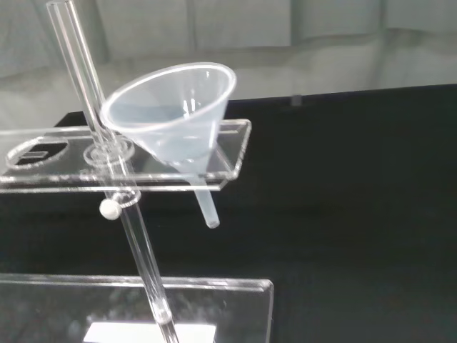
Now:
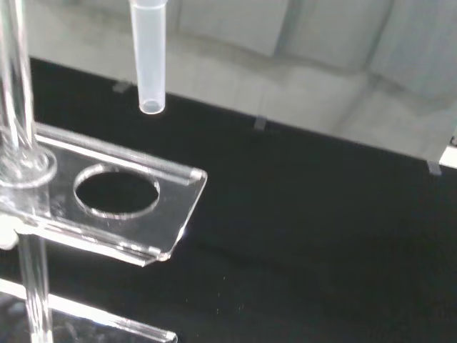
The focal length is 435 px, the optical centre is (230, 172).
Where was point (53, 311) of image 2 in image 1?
[163, 289]
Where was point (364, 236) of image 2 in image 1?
[420, 165]
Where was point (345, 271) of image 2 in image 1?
[410, 198]
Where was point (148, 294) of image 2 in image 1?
[237, 259]
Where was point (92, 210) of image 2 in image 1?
[170, 162]
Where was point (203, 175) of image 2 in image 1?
[247, 121]
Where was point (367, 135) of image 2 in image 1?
hidden
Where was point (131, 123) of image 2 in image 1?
hidden
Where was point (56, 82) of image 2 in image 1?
hidden
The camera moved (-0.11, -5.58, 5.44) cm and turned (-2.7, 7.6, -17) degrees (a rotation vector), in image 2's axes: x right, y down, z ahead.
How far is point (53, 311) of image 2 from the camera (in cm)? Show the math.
In image 1: (163, 289)
Lens distortion: small
With the camera's turn undone = (163, 289) rotated by (2.7, -7.6, 17) degrees = (75, 237)
Shift in y = 237 − 311 = -74 px
Pixels from centre = 237 − 172 = 65 px
Depth = (focal length × move down − pixels from centre × move ahead) ÷ shift = (435 × (-5.58) − 65 × 5.44) ÷ (-74) = (-2427.3 − 353.6) ÷ (-74) = -2780.9 ÷ (-74) = 37.6 cm
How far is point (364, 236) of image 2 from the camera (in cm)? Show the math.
In image 1: (420, 165)
Lens distortion: small
With the camera's turn undone = (420, 165) rotated by (2.7, -7.6, 17) degrees = (352, 191)
Shift in y = 191 − 236 = -45 px
Pixels from centre = 191 − 172 = 19 px
Depth = (focal length × move down − pixels from centre × move ahead) ÷ shift = (435 × (-5.58) − 19 × 5.44) ÷ (-45) = (-2427.3 − 103.36) ÷ (-45) = -2530.66 ÷ (-45) = 56.2 cm
